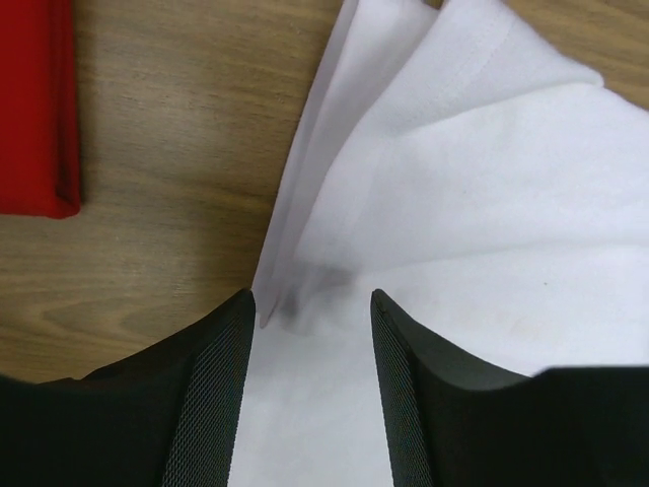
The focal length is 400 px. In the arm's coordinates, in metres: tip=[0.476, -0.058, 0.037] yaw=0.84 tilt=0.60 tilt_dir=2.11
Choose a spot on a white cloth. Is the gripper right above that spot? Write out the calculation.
White cloth: at (467, 169)
Going straight down, the gripper lands at: (303, 281)
Gap right in the image ≈ 0.068 m
Gap up in the image ≈ 0.044 m
Image right, in the arm's axes = (cos(yaw), sin(yaw)) = (cos(0.84), sin(0.84)) = (0.667, 0.745)
Image up, in the arm's axes = (-sin(yaw), cos(yaw)) = (-0.745, 0.667)
Move = gap right × image right + gap up × image up = 0.068 × (0.667, 0.745) + 0.044 × (-0.745, 0.667) = (0.013, 0.080) m
Goal = tip + move = (0.476, -0.058) + (0.013, 0.080) = (0.489, 0.022) m
Distance to move = √(0.013² + 0.080²) = 0.081 m
Lined up (within 0.02 m)? 0.081 ≥ 0.02, so no
